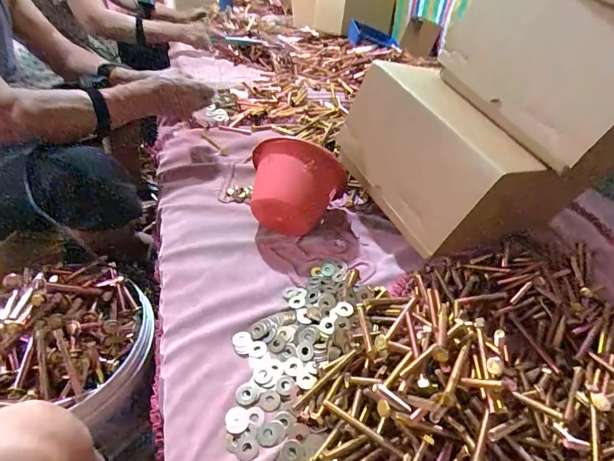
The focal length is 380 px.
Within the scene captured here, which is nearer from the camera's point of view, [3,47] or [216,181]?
[216,181]

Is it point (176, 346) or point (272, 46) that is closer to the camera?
point (176, 346)

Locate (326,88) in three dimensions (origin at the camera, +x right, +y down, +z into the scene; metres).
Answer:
(0.065, -0.469, 1.238)

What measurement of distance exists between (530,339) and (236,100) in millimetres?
905

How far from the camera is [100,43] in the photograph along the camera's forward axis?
1.338 metres

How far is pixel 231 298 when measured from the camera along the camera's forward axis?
570 mm

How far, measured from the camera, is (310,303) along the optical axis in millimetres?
562

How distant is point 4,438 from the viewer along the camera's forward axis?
0.351 m

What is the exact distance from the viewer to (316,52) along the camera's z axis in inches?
59.73

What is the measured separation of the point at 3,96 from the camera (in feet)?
1.913

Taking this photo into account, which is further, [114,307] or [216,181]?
[216,181]

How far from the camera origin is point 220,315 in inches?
21.57

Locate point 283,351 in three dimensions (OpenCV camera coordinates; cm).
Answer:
(-3.2, 16.5, 51.0)

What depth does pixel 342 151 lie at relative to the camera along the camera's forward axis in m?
0.756

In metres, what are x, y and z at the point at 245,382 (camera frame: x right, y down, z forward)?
(-0.078, 0.191, 0.475)

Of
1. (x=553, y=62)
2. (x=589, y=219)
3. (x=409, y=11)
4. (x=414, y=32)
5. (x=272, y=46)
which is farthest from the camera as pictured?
(x=409, y=11)

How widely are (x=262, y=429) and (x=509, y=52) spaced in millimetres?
665

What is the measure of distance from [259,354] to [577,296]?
0.506 m

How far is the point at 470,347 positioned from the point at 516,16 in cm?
47.3

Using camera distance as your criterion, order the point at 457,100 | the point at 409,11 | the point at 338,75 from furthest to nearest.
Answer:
1. the point at 409,11
2. the point at 338,75
3. the point at 457,100

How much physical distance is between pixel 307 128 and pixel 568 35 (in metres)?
0.540

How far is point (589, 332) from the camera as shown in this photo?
1.813ft

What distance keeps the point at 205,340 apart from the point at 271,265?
0.542 feet
